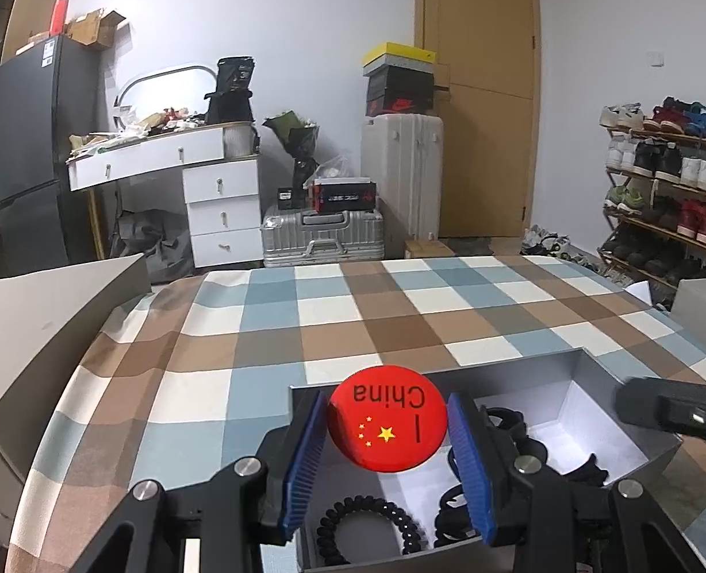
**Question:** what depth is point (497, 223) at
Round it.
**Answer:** roughly 7 feet

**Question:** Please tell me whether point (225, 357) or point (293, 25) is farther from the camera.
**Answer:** point (293, 25)

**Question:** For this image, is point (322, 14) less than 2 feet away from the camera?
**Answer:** no

